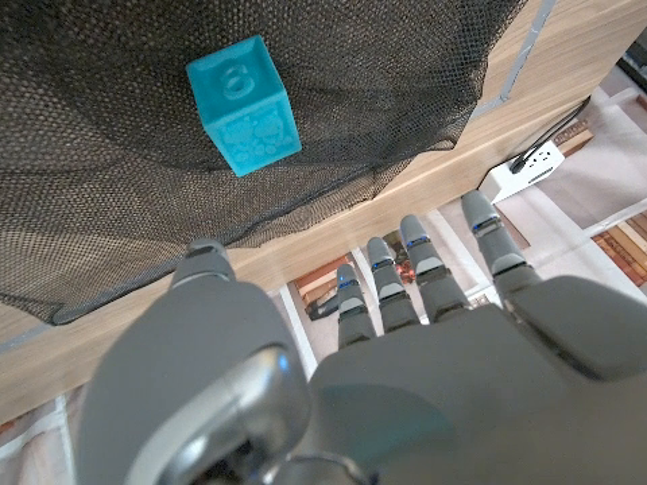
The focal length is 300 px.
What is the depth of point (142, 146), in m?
0.236
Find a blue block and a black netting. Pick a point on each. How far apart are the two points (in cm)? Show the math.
Blue block: pixel (239, 89), depth ~ 19.5 cm
Black netting: pixel (77, 179), depth ~ 23.6 cm
Difference in the image plane ~ 14.8 cm
Depth difference = 23.6 - 19.5 = 4.1 cm
Straight-line distance = sqrt(difference in the image plane**2 + depth difference**2) = sqrt(14.8**2 + 4.1**2) = 15.4 cm
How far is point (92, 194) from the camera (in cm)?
25.3
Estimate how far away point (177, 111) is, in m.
0.225
